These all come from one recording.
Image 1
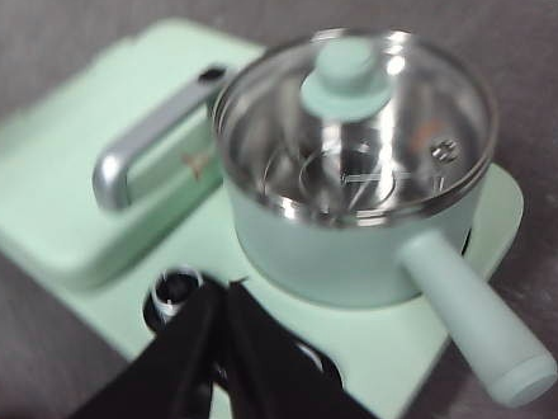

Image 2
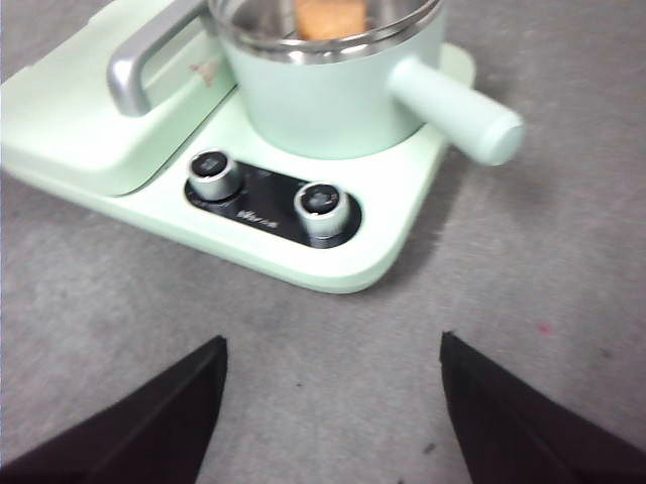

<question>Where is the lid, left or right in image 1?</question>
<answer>right</answer>
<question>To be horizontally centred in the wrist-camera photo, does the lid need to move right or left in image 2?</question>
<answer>right</answer>
